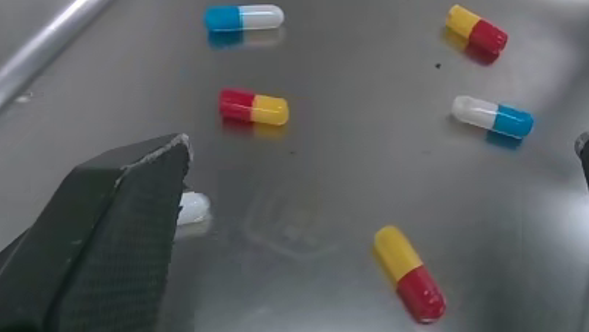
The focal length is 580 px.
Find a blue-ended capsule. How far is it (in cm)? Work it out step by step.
Pixel: (249, 18)
Edge pixels: (205, 19), (283, 16)
Size in the image = √((283 − 205)² + (19 − 16)²) = 78 px
Physical size ≈ 2.3 cm
Depth = focal length × physical size ÷ size in the image = 580 × 2.3 ÷ 78 = 17.1 cm
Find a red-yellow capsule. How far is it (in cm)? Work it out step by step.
Pixel: (395, 252)
Edge pixels: (380, 231), (436, 319)
Size in the image = √((436 − 380)² + (319 − 231)²) = 104 px
Physical size ≈ 2.2 cm
Depth = focal length × physical size ÷ size in the image = 580 × 2.2 ÷ 104 = 12.3 cm
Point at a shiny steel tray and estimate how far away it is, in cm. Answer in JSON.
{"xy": [50, 47], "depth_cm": 16.0}
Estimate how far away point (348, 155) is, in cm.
14.6
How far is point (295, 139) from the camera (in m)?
0.148
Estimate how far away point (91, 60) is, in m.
0.158
